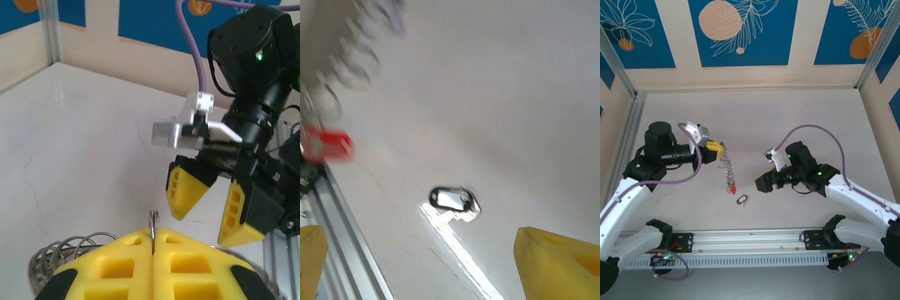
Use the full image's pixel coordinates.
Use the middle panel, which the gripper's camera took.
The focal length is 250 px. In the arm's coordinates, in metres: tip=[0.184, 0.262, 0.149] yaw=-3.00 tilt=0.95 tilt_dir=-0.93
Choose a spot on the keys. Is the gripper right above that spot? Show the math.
Keys: pixel (326, 143)
Where the gripper would land: (510, 236)
Error right in the image ~ -0.073 m
Error up in the image ~ 0.055 m
Image right, in the arm's axes = (cos(yaw), sin(yaw)) = (cos(-3.00), sin(-3.00)) = (-0.990, -0.141)
Image up, in the arm's axes = (-sin(yaw), cos(yaw)) = (0.141, -0.990)
Move = error right * image right + error up * image up = -0.073 * (-0.990, -0.141) + 0.055 * (0.141, -0.990) = (0.080, -0.044) m
New position = tip + move = (0.184, 0.262) + (0.080, -0.044) = (0.264, 0.218) m
Length of the move = sqrt(0.080**2 + (-0.044)**2) = 0.091 m
Lined up (within 0.02 m)? 0.091 >= 0.02, so no
